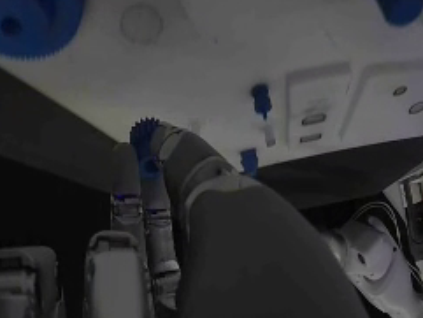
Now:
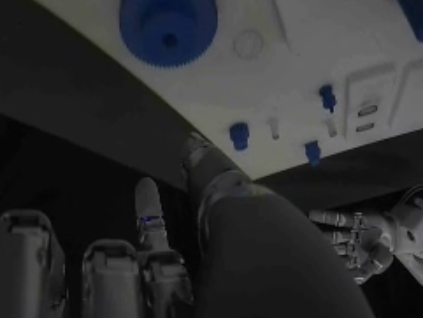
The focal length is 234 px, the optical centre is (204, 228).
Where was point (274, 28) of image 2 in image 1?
[175, 2]
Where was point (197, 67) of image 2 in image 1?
[78, 57]
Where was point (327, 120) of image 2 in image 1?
[264, 127]
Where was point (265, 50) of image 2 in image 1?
[167, 32]
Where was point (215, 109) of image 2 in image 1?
[116, 108]
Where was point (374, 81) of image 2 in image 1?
[322, 85]
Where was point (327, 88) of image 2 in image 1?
[261, 88]
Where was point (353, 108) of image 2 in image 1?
[296, 114]
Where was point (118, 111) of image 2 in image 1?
[3, 110]
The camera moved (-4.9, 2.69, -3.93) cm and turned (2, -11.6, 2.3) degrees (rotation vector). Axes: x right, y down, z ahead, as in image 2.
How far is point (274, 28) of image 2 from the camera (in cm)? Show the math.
Match in image 1: (175, 2)
Lens distortion: too large to triangulate
Depth by eye ≈ 14.2 cm
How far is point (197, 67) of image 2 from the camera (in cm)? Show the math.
Match in image 1: (78, 57)
Lens distortion: too large to triangulate
Depth by eye ≈ 17.2 cm
